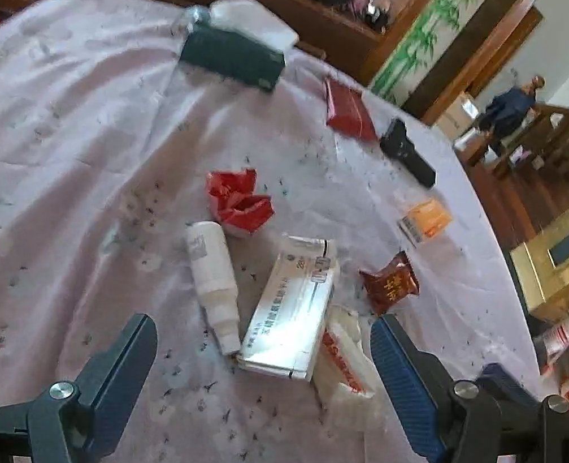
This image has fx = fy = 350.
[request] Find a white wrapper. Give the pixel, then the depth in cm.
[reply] column 346, row 374, 23.4 cm
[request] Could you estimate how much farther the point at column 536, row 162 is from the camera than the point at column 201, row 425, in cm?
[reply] 257.7
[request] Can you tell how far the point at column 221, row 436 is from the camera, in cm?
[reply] 19.8
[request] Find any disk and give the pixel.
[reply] no disk visible
